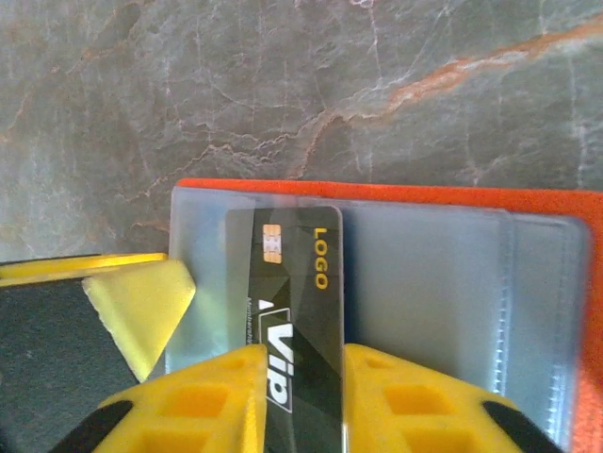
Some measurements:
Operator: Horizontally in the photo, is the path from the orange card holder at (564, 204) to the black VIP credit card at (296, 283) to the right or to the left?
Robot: Left
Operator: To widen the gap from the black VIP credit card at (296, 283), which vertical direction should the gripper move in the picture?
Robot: Down
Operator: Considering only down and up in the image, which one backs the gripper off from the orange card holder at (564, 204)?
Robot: Down
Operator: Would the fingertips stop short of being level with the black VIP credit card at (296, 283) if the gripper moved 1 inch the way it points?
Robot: No
